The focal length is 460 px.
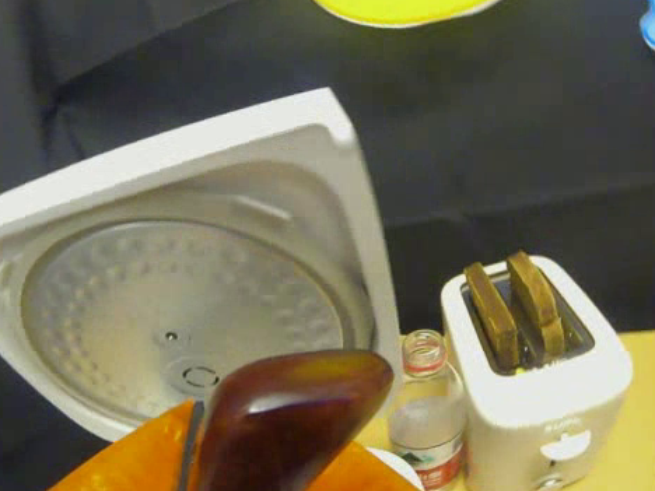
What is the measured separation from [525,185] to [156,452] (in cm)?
53.9

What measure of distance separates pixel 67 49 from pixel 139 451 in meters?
0.840

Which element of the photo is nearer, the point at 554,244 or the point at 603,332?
the point at 603,332

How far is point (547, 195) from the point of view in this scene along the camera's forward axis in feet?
1.716

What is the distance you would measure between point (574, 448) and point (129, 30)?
0.872 metres

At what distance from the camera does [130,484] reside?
0.282 feet

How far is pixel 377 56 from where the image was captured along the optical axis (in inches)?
20.19

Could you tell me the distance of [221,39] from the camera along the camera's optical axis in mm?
565

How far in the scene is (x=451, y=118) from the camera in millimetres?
523

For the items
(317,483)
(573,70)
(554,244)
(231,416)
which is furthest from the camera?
(554,244)

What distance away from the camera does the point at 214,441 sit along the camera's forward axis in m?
0.068

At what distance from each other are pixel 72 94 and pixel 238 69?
13.60 inches

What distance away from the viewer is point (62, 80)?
67.6 cm

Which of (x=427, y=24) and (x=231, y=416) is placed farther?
(x=427, y=24)

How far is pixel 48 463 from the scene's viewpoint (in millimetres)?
831

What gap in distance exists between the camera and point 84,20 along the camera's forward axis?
0.636m

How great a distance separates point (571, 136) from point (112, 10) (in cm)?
75.9

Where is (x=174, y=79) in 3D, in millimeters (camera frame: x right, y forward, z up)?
(-227, 620, 291)

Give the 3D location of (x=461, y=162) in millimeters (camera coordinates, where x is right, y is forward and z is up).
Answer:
(172, 545, 113)

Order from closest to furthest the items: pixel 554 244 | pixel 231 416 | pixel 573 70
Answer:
1. pixel 231 416
2. pixel 573 70
3. pixel 554 244

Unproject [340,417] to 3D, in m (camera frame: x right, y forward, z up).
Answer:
(0.003, 0.068, -0.031)

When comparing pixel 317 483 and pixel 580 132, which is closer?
pixel 317 483

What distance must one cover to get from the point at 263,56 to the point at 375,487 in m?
0.592
